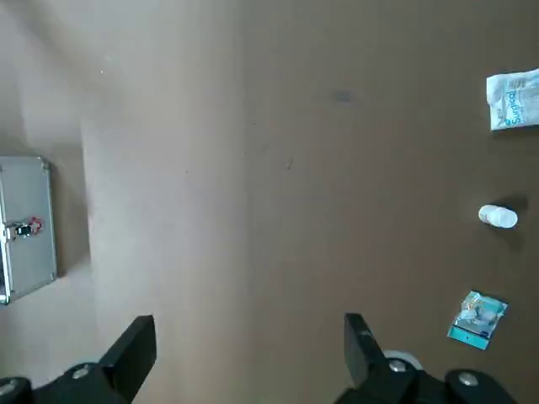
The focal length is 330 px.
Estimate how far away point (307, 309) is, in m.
0.627
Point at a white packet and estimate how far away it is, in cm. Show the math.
Location: (511, 92)
Opposite edges: (511, 73), (518, 126)
Span in pixels = sqrt((518 - 511)^2 + (126 - 73)^2) = 53 px
Actual span ≈ 8.9 cm
Depth = focal length * actual span / span in pixels = 330 * 8.9 / 53 = 55.4 cm
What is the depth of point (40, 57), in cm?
60.6
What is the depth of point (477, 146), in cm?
56.5
